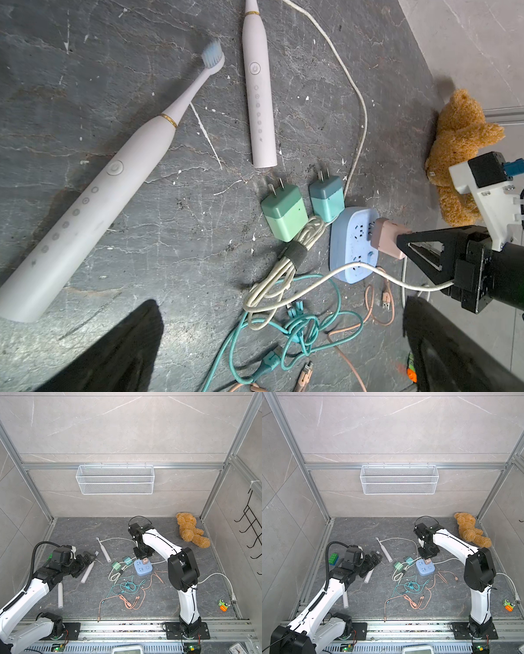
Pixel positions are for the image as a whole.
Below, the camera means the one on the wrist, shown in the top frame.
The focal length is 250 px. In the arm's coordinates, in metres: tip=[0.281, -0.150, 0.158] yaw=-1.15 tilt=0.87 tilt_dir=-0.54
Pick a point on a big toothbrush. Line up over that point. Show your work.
Big toothbrush: pixel (94, 208)
Where the gripper would land: (157, 241)
Gap right in the image ≈ -0.043 m
Gap up in the image ≈ 0.030 m
Image right, in the arm's axes = (cos(yaw), sin(yaw)) = (cos(-1.15), sin(-1.15)) = (0.408, -0.913)
Image up, in the arm's axes = (-sin(yaw), cos(yaw)) = (0.913, 0.408)
Move = gap right × image right + gap up × image up = -0.043 × (0.408, -0.913) + 0.030 × (0.913, 0.408) = (0.010, 0.051) m
Goal = tip + move = (0.281, -0.150) + (0.010, 0.051) = (0.291, -0.099) m
Length of the move = √(0.010² + 0.051²) = 0.052 m
Already lined up (within 0.02 m)? 0.052 ≥ 0.02, so no
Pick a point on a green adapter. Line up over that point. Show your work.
Green adapter: pixel (284, 212)
Where the gripper would land: (157, 241)
Gap right in the image ≈ 0.113 m
Gap up in the image ≈ 0.013 m
Image right, in the arm's axes = (cos(yaw), sin(yaw)) = (cos(-1.15), sin(-1.15)) = (0.408, -0.913)
Image up, in the arm's axes = (-sin(yaw), cos(yaw)) = (0.913, 0.408)
Move = gap right × image right + gap up × image up = 0.113 × (0.408, -0.913) + 0.013 × (0.913, 0.408) = (0.058, -0.098) m
Goal = tip + move = (0.281, -0.150) + (0.058, -0.098) = (0.339, -0.248) m
Length of the move = √(0.058² + (-0.098)²) = 0.114 m
Already lined up (within 0.02 m)? 0.114 ≥ 0.02, so no
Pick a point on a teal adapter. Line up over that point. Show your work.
Teal adapter: pixel (326, 196)
Where the gripper would land: (157, 241)
Gap right in the image ≈ 0.183 m
Gap up in the image ≈ 0.023 m
Image right, in the arm's axes = (cos(yaw), sin(yaw)) = (cos(-1.15), sin(-1.15)) = (0.408, -0.913)
Image up, in the arm's axes = (-sin(yaw), cos(yaw)) = (0.913, 0.408)
Move = gap right × image right + gap up × image up = 0.183 × (0.408, -0.913) + 0.023 × (0.913, 0.408) = (0.096, -0.158) m
Goal = tip + move = (0.281, -0.150) + (0.096, -0.158) = (0.377, -0.308) m
Length of the move = √(0.096² + (-0.158)²) = 0.185 m
Already lined up (within 0.02 m)? 0.185 ≥ 0.02, so no
